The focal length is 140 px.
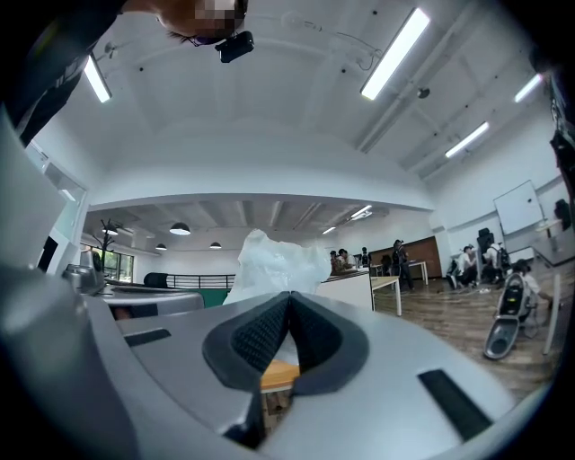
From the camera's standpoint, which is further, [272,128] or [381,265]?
[381,265]

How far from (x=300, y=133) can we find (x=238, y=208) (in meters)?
3.772

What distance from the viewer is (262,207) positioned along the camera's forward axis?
5461mm

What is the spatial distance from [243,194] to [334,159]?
169.0 cm

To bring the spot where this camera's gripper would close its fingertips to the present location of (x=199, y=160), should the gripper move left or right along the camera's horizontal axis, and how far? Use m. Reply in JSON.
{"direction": "left", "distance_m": 1.298}

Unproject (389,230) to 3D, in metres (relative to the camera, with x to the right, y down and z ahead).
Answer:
(3.926, 0.103, 4.642)

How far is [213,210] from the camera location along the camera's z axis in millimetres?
4962

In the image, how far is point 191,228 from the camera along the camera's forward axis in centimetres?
622.3

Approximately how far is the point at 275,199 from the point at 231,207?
3735 millimetres

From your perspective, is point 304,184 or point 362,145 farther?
point 362,145

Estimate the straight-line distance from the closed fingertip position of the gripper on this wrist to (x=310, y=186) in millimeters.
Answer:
1937

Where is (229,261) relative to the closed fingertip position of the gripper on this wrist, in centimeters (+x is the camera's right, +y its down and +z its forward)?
(-311.4, 172.5, 653.7)

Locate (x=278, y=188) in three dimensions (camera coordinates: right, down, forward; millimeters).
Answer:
(-152, -531, 1776)

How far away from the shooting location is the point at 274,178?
1813mm

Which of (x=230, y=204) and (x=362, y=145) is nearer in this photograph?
(x=362, y=145)

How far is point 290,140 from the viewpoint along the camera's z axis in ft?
6.919

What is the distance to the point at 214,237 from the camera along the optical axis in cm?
664.8

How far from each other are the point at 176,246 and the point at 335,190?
8.039m

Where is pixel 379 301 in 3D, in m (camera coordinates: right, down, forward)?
(2.355, 1.927, 2.919)

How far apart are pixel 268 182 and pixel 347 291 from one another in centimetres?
172.9

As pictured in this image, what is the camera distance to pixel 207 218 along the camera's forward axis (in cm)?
548.6

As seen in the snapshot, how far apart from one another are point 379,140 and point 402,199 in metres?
1.354

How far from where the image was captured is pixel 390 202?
226.2 cm

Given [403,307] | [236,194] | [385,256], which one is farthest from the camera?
[385,256]

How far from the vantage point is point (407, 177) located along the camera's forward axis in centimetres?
277.6

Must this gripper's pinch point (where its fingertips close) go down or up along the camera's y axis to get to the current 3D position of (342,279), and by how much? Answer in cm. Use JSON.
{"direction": "down", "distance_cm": 58.1}

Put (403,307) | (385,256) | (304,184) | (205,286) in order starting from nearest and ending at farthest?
(304,184)
(403,307)
(385,256)
(205,286)
